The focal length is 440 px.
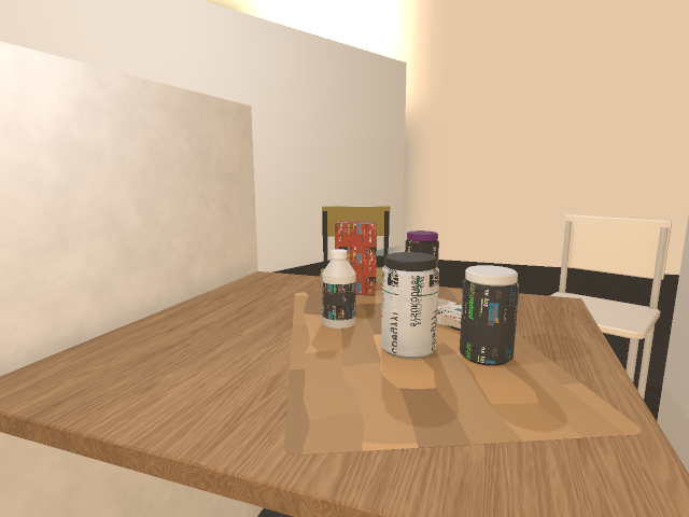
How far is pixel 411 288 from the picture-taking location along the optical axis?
0.64 metres

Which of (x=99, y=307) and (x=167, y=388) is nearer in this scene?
(x=167, y=388)

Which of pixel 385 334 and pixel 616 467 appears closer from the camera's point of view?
pixel 616 467

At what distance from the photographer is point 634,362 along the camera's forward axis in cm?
167.2

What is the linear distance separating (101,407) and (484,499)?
44.6 centimetres

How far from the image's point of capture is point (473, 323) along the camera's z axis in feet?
2.10

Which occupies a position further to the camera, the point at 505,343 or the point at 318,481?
the point at 505,343

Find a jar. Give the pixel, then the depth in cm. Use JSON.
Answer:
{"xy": [409, 304], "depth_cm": 64.5}

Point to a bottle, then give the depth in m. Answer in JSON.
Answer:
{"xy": [338, 292], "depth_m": 0.785}

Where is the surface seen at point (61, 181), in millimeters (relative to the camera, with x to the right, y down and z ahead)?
(-446, -122, 688)

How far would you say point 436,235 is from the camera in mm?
965

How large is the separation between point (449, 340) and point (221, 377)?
37.4 cm

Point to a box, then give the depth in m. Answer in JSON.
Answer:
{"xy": [360, 251], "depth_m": 0.990}

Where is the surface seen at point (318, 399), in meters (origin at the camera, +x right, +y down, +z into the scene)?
(-0.033, 0.177, 0.550)

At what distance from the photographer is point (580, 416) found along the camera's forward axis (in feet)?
1.67

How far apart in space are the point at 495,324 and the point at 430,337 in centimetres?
9.9

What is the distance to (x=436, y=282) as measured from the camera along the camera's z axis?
2.157 feet

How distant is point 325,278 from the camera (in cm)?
79.1

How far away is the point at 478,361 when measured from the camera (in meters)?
0.64

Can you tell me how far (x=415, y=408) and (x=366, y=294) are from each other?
492 millimetres
